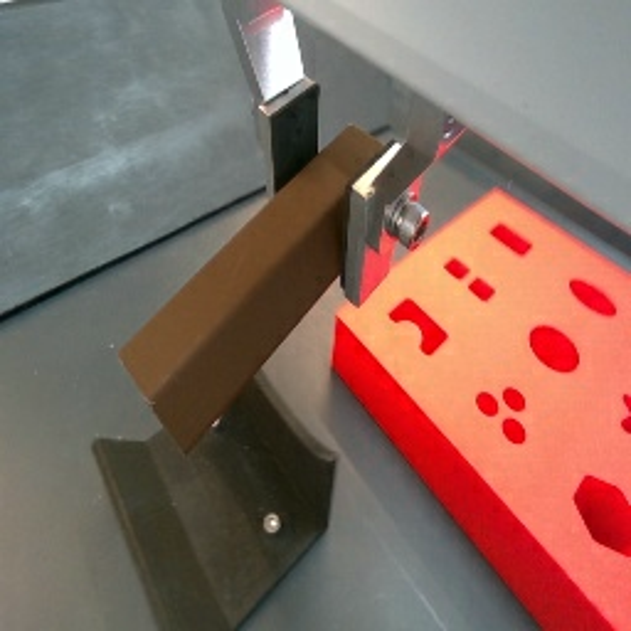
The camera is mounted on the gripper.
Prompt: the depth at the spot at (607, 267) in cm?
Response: 34.0 cm

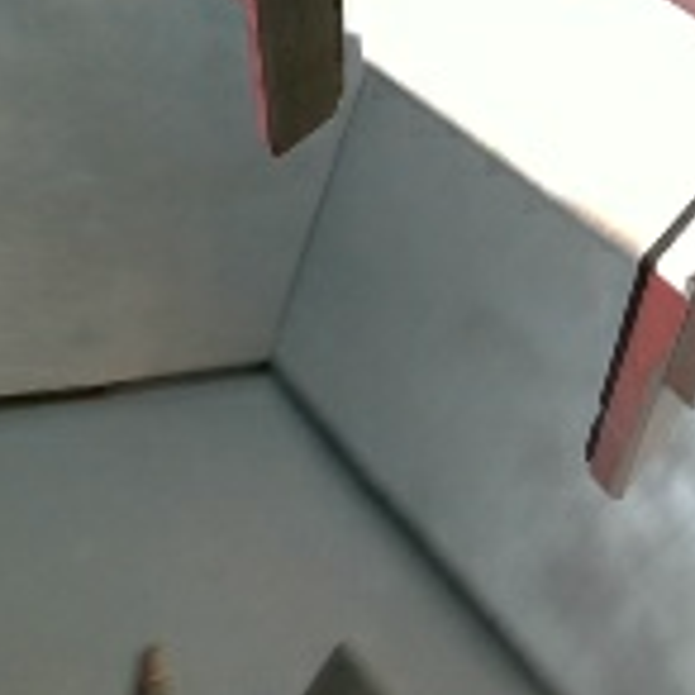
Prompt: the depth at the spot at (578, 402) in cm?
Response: 44.5 cm

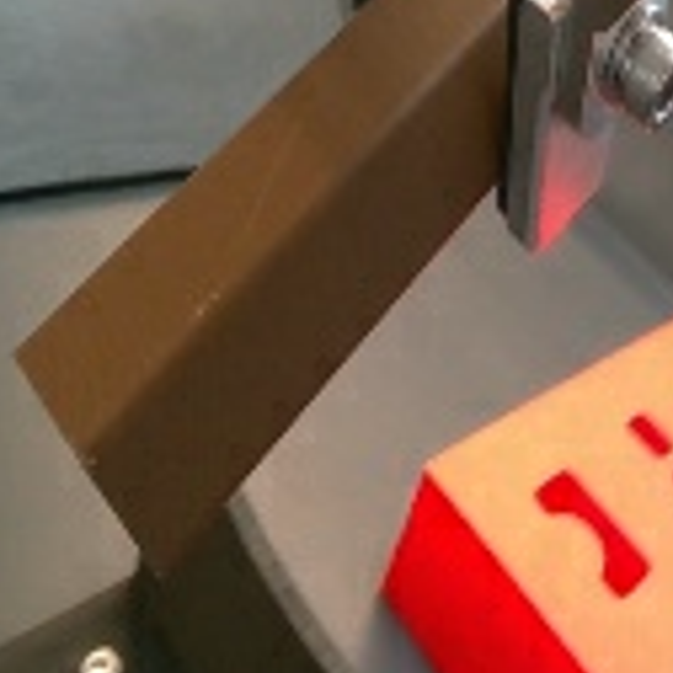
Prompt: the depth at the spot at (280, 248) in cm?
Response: 11.2 cm

